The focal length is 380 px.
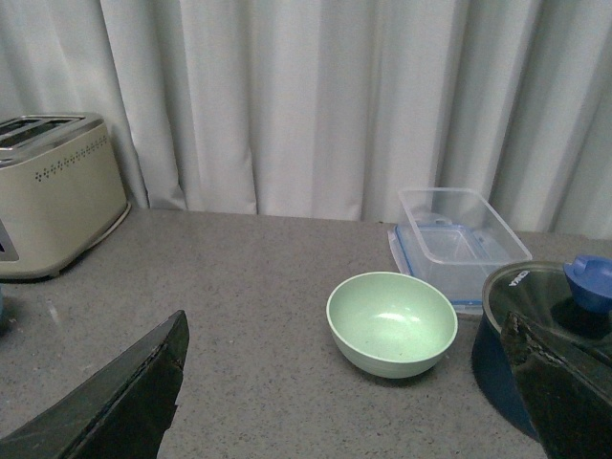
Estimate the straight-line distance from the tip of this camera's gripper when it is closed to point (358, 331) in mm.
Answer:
350

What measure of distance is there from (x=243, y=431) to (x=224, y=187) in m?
0.44

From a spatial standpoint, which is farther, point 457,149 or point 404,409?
point 457,149

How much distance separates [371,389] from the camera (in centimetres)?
38.1

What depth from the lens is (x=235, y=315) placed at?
1.561 feet

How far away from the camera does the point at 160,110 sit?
0.62 meters

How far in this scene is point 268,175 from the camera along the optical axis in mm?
661

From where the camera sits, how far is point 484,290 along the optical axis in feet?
1.20

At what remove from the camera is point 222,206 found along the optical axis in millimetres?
707

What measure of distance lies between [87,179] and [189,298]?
267mm

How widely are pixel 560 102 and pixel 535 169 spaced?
10.4 cm

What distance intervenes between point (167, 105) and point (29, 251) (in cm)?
30.4

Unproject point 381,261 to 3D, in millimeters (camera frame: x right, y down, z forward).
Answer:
(113, 41, 578)

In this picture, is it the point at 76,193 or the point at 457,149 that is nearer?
the point at 76,193

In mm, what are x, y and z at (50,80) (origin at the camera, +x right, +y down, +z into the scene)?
(-422, -253, 622)

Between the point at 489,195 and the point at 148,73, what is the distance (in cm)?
57.8

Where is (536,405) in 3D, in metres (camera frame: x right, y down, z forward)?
(0.050, 0.038, 0.083)

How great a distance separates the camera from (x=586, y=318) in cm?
32.3

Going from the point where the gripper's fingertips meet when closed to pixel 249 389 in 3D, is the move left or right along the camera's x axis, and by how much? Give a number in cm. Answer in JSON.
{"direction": "left", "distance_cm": 6.6}

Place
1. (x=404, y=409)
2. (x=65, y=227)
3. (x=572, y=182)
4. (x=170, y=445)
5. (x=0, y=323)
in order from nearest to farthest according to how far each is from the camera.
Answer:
1. (x=170, y=445)
2. (x=404, y=409)
3. (x=0, y=323)
4. (x=65, y=227)
5. (x=572, y=182)

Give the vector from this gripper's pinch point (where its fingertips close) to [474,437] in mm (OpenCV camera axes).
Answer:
(143, 159, 237)

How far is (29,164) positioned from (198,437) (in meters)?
0.40

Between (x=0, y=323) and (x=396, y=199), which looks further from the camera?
(x=396, y=199)

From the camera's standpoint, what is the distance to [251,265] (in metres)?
0.57

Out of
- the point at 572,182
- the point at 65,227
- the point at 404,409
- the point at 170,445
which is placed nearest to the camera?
the point at 170,445

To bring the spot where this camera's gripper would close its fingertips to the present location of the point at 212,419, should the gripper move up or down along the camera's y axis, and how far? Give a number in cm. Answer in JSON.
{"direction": "down", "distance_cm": 15.1}

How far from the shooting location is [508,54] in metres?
0.52
